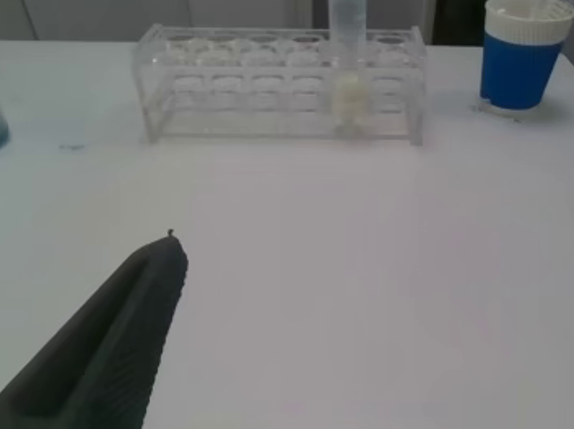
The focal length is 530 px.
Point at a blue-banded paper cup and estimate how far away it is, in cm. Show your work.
Pixel: (527, 33)
Endpoints: (484, 52), (557, 58)
Apparent span = sqrt((557 - 484)**2 + (58 - 52)**2) = 73 px
Real span ~ 6.3 cm
Depth = focal length * real span / apparent span = 530 * 6.3 / 73 = 45.7 cm
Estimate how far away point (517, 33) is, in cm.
44.5
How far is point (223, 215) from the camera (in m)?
0.378
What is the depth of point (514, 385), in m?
0.271
